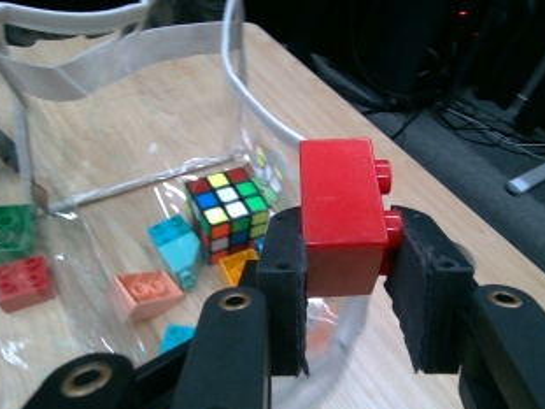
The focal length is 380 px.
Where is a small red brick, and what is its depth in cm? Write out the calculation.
Pixel: (23, 283)
Edge pixels: (16, 260), (28, 305)
Apparent size = sqrt((28 - 16)^2 + (305 - 260)^2) = 47 px
Real size ≈ 3.6 cm
Depth = focal length * real size / apparent size = 380 * 3.6 / 47 = 29.1 cm
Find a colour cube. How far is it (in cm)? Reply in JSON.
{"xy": [228, 208], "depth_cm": 32.1}
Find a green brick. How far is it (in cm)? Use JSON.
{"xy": [4, 232], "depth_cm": 30.2}
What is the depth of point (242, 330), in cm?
6.1
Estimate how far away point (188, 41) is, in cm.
30.3
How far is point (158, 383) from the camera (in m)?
0.06
